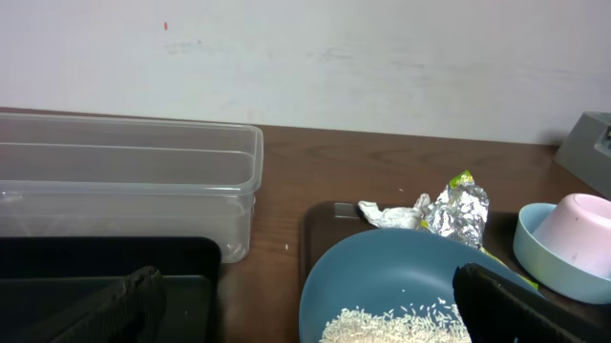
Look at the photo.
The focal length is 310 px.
Prompt: Which way must you shift to be aligned with the dark-blue bowl seen at (387, 270): left or right? Tell me briefly.
Response: Right for the dark-blue bowl seen at (387, 270).

Prompt: Would a 3.2 in advance of the TCP along its approach vector fall short of the black tray seen at (55, 268)? Yes or no?
Response: yes

Prompt: Robot self-check: advance 3 in in gripper direction; still short of the dark-blue bowl seen at (387, 270)? Yes or no?
Response: yes

Prompt: For alignment with the rice seen at (359, 327), what lateral step should the arm take? Tell me briefly.
Response: It comes to 1.7 in to the right.

Prompt: How far should the fingers shift up or down, in the wrist frame, to be in line with the rice seen at (359, 327)? Tell me briefly.
Response: Shift 6.1 in down to line up.

Prompt: After a 3 in push forward along its pointing axis, is the end effector still shy of the rice seen at (359, 327)? Yes or no?
Response: yes

Prompt: How far must I translate sideways so my jaws align with the black tray seen at (55, 268)? Tell me briefly.
Response: Should be 8.7 in to the left.

